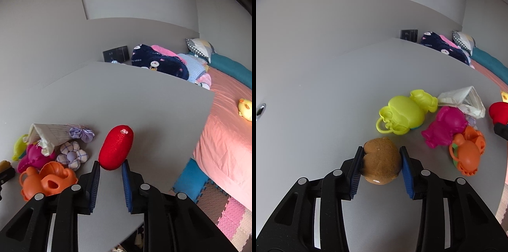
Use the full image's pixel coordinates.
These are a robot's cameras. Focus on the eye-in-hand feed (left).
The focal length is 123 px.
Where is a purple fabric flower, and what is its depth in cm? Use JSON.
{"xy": [82, 133], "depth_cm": 17.3}
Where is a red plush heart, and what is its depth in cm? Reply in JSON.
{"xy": [116, 146], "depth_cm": 10.5}
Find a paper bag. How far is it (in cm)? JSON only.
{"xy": [49, 135], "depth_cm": 13.1}
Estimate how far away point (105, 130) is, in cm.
19.4
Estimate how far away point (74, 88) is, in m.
0.327
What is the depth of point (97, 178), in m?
0.099
